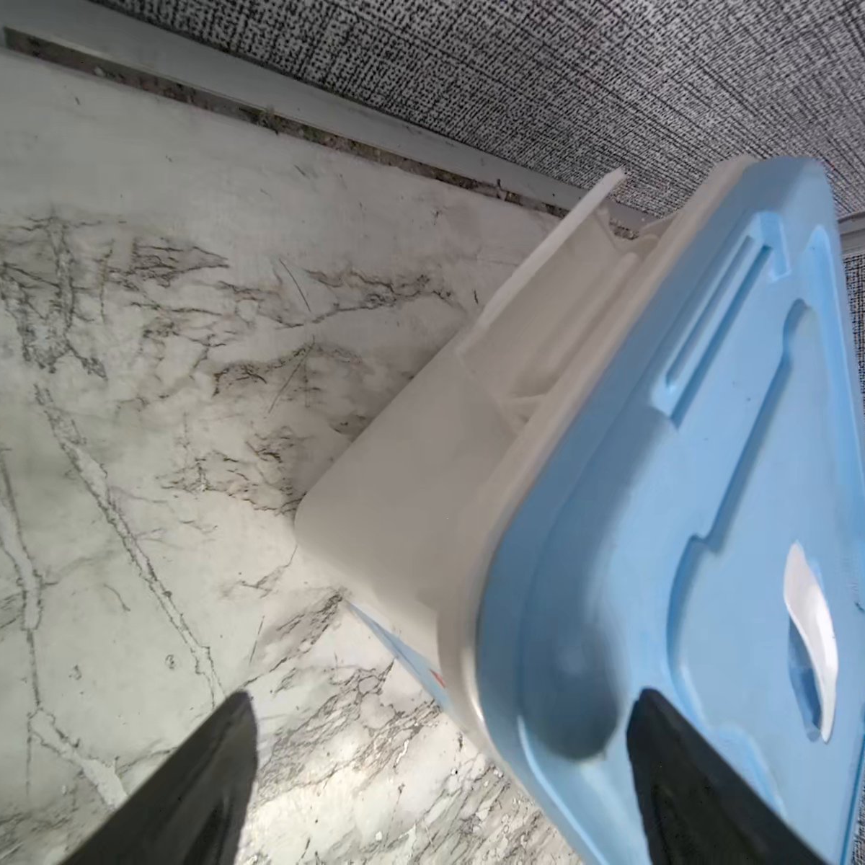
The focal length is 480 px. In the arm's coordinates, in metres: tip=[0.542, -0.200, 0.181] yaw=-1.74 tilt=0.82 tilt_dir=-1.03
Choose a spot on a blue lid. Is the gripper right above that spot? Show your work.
Blue lid: at (705, 478)
Going straight down, the gripper lands at: (202, 570)
Offset right in the picture ≈ 0.082 m
Offset up in the picture ≈ 0.043 m
Picture right, in the arm's axes = (cos(yaw), sin(yaw)) = (cos(-1.74), sin(-1.74)) = (-0.168, -0.986)
Picture up, in the arm's axes = (-sin(yaw), cos(yaw)) = (0.986, -0.168)
Move = offset right × picture right + offset up × picture up = 0.082 × (-0.168, -0.986) + 0.043 × (0.986, -0.168) = (0.029, -0.088) m
New position = tip + move = (0.542, -0.200) + (0.029, -0.088) = (0.571, -0.288) m
Length of the move = √(0.029² + (-0.088)²) = 0.093 m
Lined up (within 0.02 m)? 0.093 ≥ 0.02, so no
